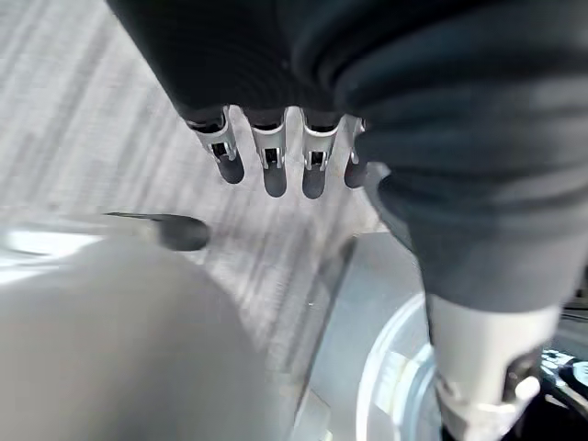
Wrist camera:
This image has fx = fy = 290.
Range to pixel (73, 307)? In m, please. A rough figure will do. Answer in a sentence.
Its depth is about 0.09 meters.

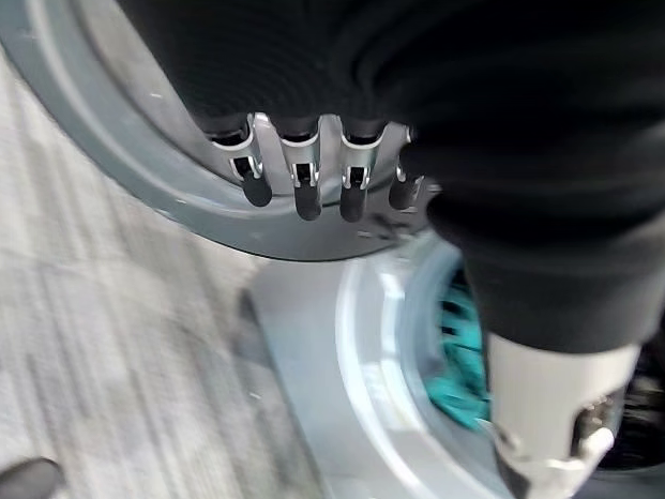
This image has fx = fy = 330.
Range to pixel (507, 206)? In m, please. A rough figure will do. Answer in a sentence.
Its depth is about 0.06 meters.

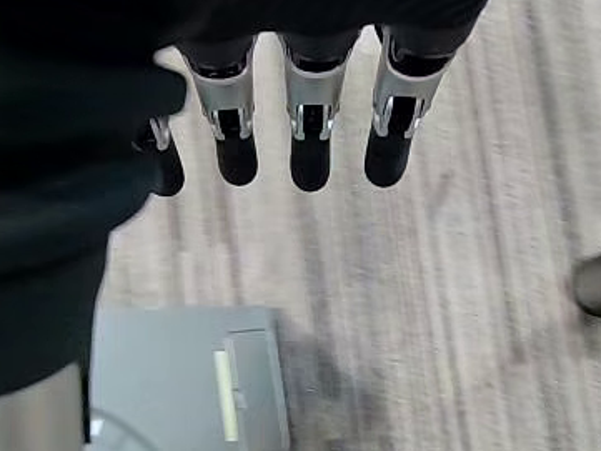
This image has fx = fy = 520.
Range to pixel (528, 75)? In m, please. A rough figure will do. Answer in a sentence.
Its depth is about 0.55 meters.

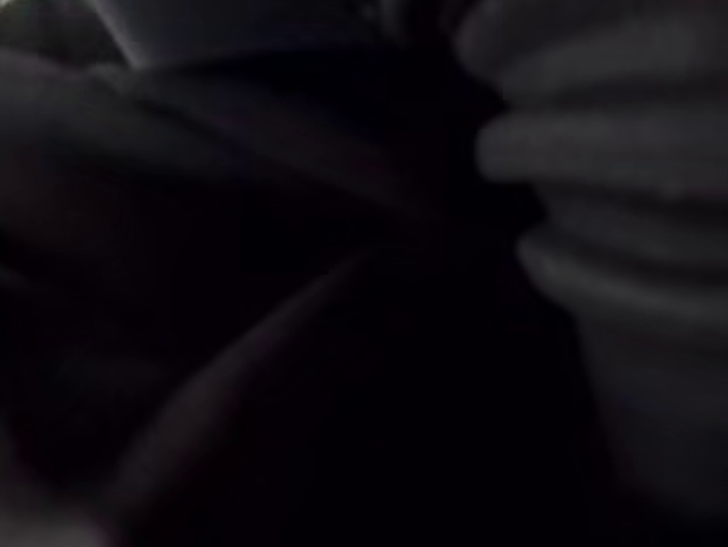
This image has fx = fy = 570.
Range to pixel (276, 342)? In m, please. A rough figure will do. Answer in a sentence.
Its depth is about 0.07 meters.

